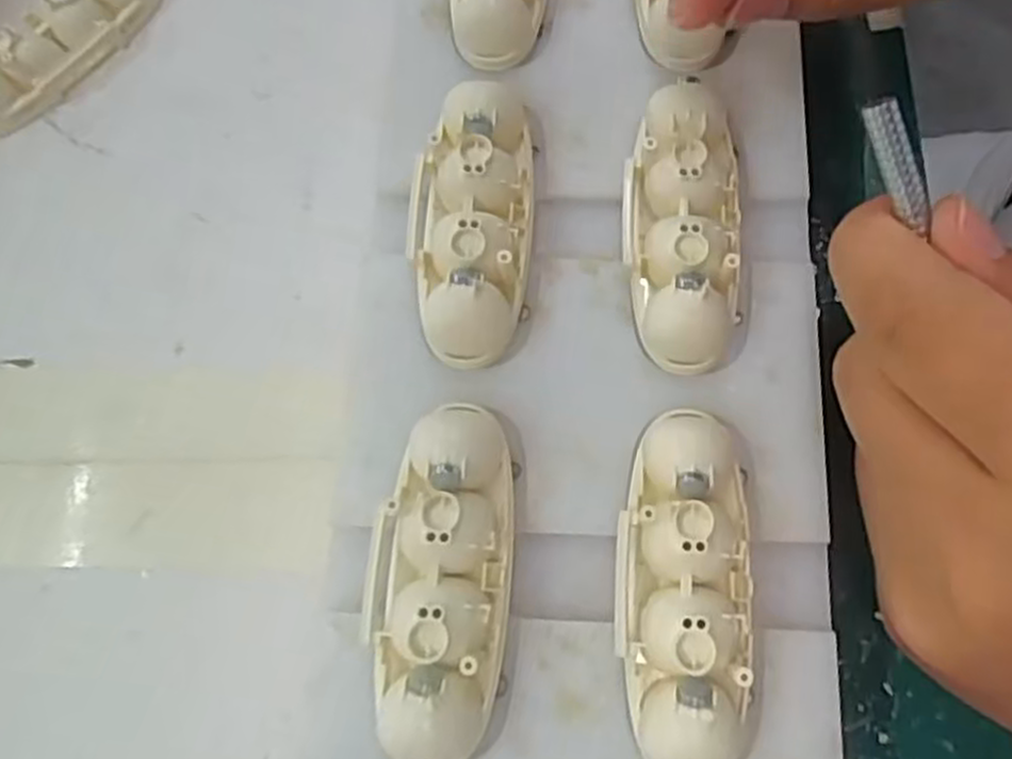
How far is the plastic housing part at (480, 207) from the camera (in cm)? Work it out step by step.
Edges: (482, 79), (460, 369)
True size ~ 6.3 cm
Apparent size = sqrt((482 - 460)**2 + (369 - 79)**2) = 291 px
Focal length ~ 820 px
Distance from the camera = focal length * true size / apparent size = 820 * 6.3 / 291 = 17.8 cm
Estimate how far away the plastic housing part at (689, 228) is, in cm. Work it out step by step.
Edges: (677, 80), (685, 375)
True size ~ 6.4 cm
Apparent size = sqrt((685 - 677)**2 + (375 - 80)**2) = 295 px
Distance from the camera = focal length * true size / apparent size = 820 * 6.4 / 295 = 17.8 cm
